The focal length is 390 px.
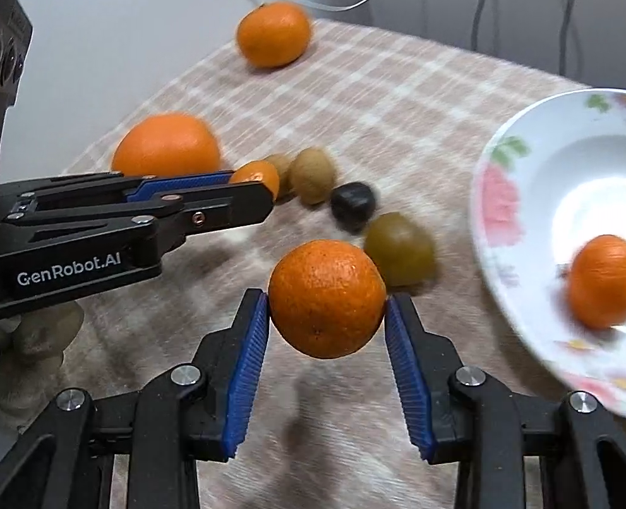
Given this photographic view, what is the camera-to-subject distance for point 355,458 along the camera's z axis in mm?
139

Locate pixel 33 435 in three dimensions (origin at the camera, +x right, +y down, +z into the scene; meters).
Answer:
(-0.055, 0.038, 0.056)

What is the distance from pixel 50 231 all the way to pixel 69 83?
12.50 inches

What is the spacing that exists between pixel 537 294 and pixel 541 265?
0.02 metres

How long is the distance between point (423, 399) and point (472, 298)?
3.97 inches

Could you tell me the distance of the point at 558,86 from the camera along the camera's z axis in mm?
219

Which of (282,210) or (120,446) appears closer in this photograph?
(120,446)

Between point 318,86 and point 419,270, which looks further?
point 318,86

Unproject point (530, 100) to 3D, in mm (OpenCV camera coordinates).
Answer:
(149, -101, 220)

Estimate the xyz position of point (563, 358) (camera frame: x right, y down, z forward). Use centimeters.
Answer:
(8.3, 3.8, 10.8)

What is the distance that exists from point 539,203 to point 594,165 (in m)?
0.05

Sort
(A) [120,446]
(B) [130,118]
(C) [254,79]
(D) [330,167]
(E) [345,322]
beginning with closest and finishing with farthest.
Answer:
(A) [120,446] < (E) [345,322] < (D) [330,167] < (C) [254,79] < (B) [130,118]

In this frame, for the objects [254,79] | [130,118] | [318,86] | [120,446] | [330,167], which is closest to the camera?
[120,446]

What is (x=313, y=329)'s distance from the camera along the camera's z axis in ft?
0.37

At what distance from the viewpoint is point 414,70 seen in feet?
0.88

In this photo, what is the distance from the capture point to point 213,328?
0.19 m

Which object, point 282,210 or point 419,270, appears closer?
point 419,270

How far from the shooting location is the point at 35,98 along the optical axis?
0.30 meters

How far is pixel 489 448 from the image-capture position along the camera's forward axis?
5.8 cm

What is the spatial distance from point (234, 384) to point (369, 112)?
0.22 m

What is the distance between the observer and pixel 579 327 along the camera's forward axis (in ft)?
0.41

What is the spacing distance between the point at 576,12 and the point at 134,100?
1.662ft

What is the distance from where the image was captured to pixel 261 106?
30.0 centimetres
